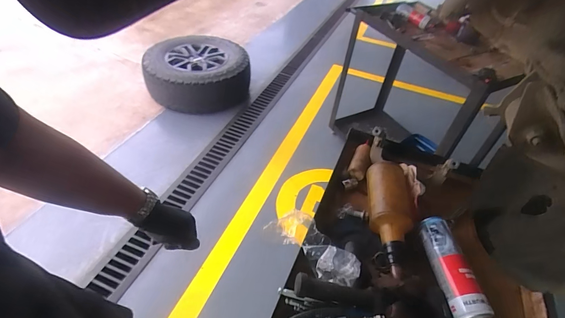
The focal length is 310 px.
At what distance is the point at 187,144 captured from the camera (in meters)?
2.361

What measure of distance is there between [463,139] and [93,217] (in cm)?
173.7

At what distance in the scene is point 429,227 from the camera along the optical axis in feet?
2.081

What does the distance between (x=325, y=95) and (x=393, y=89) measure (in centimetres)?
62.7

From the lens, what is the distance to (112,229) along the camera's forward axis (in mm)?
1513

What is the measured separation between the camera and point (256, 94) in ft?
8.492

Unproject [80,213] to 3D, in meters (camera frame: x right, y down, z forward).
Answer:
(-0.978, 0.265, 1.499)

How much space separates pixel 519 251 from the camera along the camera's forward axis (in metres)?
0.348

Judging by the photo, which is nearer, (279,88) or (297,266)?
(297,266)

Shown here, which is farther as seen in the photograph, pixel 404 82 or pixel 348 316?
pixel 404 82

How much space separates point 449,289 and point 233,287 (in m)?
1.139

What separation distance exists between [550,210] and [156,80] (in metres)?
2.330

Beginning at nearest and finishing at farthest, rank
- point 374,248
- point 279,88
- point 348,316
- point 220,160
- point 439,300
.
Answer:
point 348,316 < point 439,300 < point 374,248 < point 220,160 < point 279,88

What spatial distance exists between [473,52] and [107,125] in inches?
91.05

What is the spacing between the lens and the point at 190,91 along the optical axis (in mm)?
2192

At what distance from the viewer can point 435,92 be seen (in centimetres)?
242.2

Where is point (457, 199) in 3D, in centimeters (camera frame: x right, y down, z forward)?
(41.5, 9.5, 73.4)

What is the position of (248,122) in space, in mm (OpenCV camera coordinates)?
(-254, -278, 2341)

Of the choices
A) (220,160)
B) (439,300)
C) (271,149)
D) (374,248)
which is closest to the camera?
(439,300)

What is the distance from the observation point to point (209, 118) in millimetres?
2309

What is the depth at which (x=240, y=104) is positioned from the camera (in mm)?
2305

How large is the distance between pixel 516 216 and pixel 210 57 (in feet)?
8.200

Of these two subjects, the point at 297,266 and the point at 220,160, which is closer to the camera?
the point at 297,266
